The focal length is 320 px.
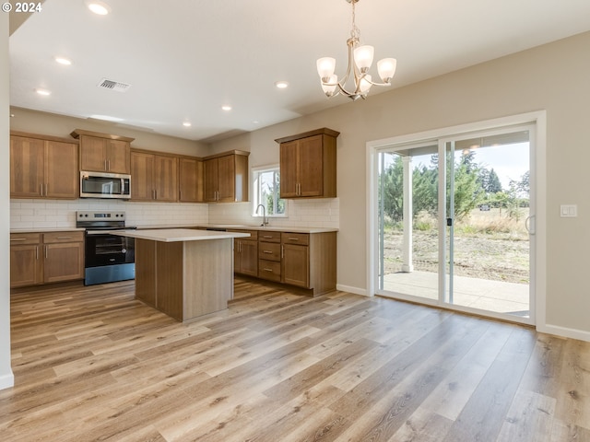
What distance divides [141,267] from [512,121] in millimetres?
4498

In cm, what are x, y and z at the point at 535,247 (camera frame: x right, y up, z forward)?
(235, -26, 313)

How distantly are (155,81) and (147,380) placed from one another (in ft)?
10.8

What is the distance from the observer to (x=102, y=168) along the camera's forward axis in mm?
5277

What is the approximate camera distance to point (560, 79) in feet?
9.65

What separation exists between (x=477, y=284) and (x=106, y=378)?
3665 millimetres

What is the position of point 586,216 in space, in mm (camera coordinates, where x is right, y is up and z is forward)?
(2574, 37, 2824)

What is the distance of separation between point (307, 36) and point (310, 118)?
7.24 feet

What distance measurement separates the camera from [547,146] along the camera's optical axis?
2988mm

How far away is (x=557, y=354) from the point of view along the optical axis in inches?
100

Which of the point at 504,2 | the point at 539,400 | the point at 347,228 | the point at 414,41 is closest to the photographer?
the point at 539,400

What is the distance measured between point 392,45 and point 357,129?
4.90ft

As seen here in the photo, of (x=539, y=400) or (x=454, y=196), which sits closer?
(x=539, y=400)

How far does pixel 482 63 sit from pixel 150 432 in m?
4.22

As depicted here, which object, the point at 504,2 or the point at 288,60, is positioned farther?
the point at 288,60

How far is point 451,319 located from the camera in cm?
341

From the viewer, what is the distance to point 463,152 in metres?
3.64

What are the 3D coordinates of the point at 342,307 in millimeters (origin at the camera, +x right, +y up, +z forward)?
(575, -1045, 3879)

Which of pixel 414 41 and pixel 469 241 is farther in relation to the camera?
pixel 469 241

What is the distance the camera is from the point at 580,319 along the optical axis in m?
2.86

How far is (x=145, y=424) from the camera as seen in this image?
1708mm

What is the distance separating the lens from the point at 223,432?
5.44 ft

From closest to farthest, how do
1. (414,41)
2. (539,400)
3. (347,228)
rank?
(539,400) < (414,41) < (347,228)
